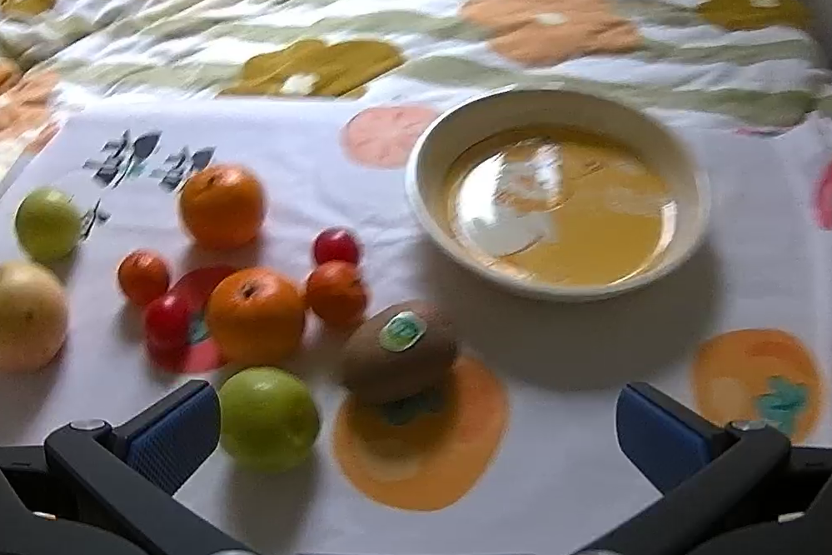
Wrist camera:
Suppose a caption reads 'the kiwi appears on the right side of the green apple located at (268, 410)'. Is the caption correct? yes
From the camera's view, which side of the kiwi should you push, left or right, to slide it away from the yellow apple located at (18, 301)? left
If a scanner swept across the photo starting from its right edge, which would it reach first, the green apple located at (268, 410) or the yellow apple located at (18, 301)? the green apple
